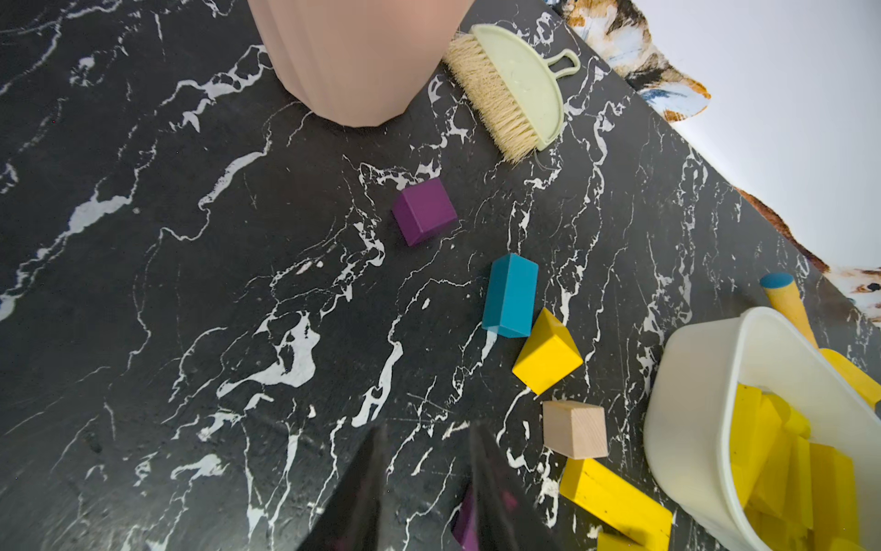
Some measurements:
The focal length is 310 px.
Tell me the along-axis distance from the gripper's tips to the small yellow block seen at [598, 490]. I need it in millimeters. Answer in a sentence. The approach-axis offset between the TCP and the small yellow block seen at [598, 490] is 62 mm.
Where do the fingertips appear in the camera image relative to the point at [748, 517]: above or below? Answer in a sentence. In the camera image, the fingertips are above the point at [748, 517].
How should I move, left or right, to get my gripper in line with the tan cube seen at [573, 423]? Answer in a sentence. Relative to the end effector, the tan cube seen at [573, 423] falls on the right.
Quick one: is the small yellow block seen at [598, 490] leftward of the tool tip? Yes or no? No.
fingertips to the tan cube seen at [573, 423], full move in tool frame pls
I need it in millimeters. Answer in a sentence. You'd move 92 mm to the right, 86 mm down and 73 mm forward.
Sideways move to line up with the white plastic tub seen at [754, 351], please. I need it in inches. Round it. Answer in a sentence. Measured sideways from the fingers, the position of the white plastic tub seen at [754, 351] is 11 in to the right.
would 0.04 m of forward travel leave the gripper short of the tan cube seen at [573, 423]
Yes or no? Yes.
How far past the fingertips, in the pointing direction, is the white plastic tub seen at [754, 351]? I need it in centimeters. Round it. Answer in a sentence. Ignoring sideways offset, the white plastic tub seen at [754, 351] is ahead of the fingertips along the tool axis by 15 cm.
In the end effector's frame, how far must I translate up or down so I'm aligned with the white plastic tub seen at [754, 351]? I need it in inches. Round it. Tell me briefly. Move the gripper 4 in down.
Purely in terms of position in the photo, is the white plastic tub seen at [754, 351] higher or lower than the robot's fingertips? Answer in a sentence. The white plastic tub seen at [754, 351] is higher in the photo.
